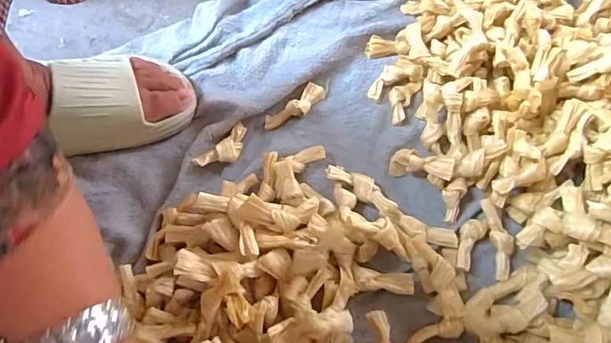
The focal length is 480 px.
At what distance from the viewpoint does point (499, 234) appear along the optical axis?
1.479 feet

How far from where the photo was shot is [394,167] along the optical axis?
0.488 m

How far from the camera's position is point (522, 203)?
17.82 inches

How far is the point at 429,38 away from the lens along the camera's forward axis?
0.536 metres

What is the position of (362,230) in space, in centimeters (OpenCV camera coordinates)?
(5.1, 5.2, 42.2)

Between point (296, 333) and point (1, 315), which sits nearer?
point (1, 315)

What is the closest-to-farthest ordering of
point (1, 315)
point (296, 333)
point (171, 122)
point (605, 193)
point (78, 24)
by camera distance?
1. point (1, 315)
2. point (296, 333)
3. point (605, 193)
4. point (171, 122)
5. point (78, 24)

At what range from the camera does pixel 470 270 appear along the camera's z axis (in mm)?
457

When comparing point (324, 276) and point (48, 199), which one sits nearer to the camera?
point (48, 199)

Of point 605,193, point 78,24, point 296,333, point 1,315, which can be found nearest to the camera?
point 1,315

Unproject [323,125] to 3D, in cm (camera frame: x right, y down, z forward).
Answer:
(1.9, -5.0, 51.5)

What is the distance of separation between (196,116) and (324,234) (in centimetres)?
19.5

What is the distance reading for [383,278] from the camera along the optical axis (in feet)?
1.428

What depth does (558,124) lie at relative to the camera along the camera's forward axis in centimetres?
45.7

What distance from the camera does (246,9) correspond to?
22.23 inches

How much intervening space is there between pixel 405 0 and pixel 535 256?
1.082 feet

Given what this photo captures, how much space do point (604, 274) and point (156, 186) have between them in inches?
16.24

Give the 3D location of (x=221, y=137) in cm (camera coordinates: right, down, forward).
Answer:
(-8.6, -3.5, 48.8)

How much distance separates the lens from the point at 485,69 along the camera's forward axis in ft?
1.721

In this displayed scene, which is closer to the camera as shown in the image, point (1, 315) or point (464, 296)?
point (1, 315)

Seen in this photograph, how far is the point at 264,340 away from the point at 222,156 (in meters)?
0.183

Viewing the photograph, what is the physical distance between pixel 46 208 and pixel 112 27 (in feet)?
1.350

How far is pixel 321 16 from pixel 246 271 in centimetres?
32.8
